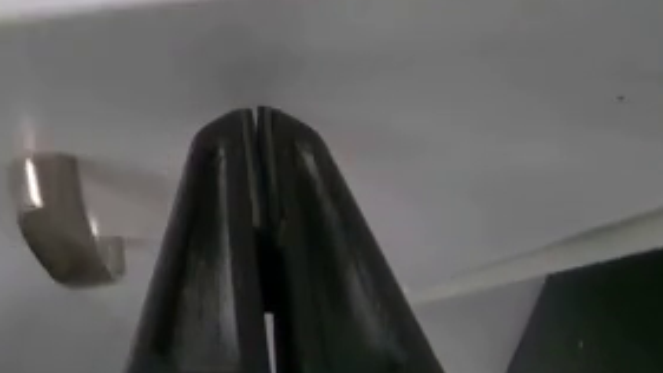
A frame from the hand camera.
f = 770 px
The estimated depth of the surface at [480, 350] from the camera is 92.7 cm.
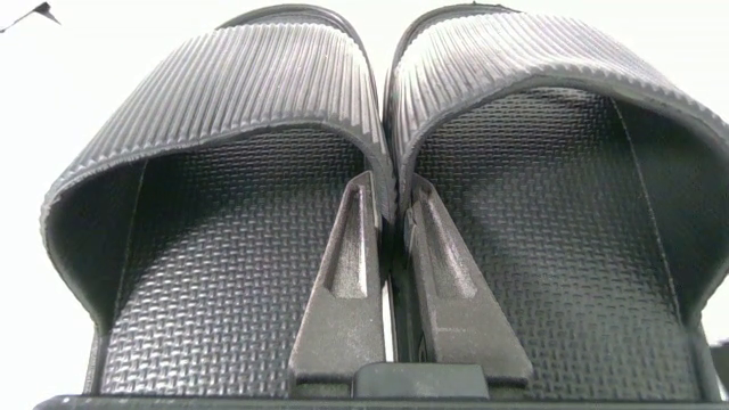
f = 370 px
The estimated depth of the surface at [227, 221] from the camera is 14.2 cm.
